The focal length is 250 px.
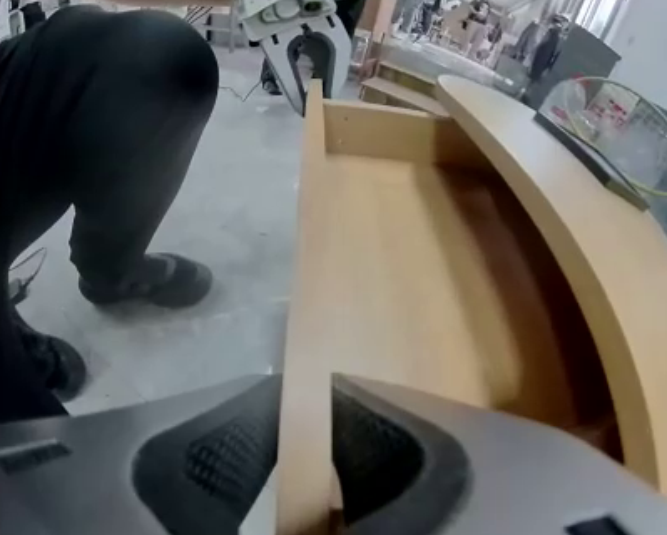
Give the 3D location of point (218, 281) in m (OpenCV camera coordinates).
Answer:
(-0.267, 0.036, 0.547)

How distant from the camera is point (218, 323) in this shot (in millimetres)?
496

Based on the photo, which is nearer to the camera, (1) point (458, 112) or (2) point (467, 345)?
(2) point (467, 345)

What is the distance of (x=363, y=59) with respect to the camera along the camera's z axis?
1.51 m

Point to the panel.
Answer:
(306,293)

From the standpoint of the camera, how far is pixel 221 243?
23.89 inches

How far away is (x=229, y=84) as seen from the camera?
1.22 meters

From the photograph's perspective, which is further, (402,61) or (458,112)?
(402,61)

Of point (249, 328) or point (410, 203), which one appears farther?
point (249, 328)

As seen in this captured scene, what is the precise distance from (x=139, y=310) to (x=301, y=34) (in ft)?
1.93

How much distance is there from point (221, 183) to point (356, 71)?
1.56 meters

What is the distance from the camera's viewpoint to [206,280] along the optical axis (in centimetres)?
50.2

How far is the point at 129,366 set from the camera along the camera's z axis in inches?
15.43

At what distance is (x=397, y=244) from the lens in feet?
0.68

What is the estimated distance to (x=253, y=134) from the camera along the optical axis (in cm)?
93.0

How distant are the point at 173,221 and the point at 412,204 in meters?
0.64

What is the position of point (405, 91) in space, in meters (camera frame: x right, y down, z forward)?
(0.509, -1.167, 1.445)

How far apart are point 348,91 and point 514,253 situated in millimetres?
1713
